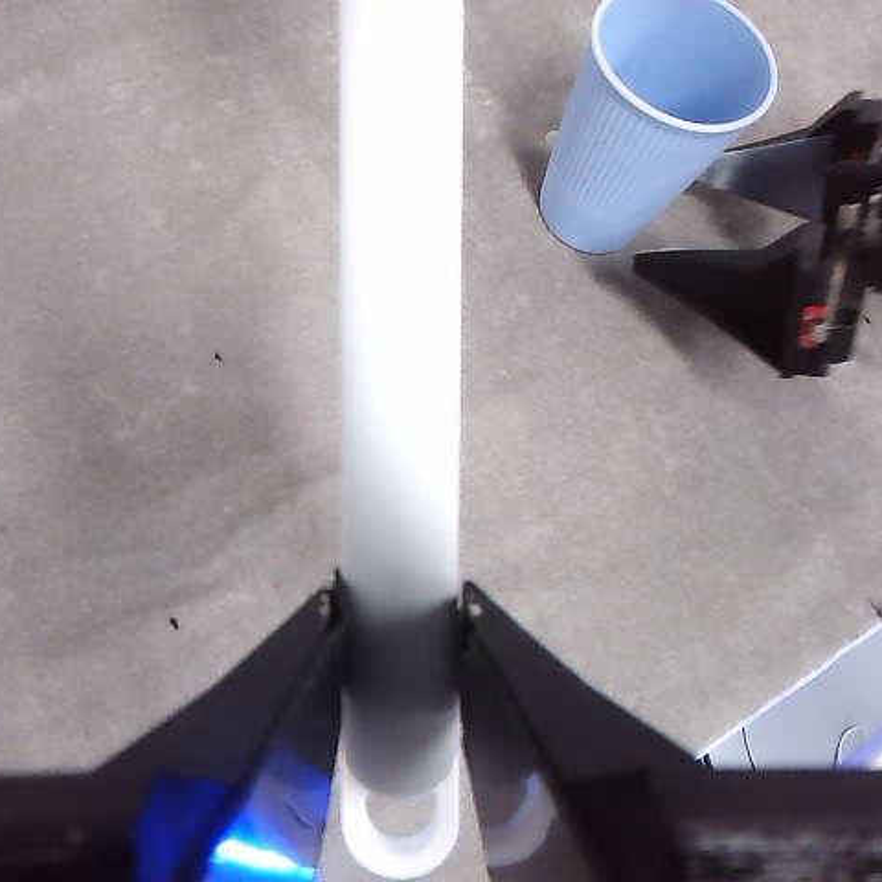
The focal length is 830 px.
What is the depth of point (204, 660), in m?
0.33
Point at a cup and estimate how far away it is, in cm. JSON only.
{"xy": [651, 129], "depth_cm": 34.7}
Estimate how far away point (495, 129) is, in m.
0.46
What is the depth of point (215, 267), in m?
0.40
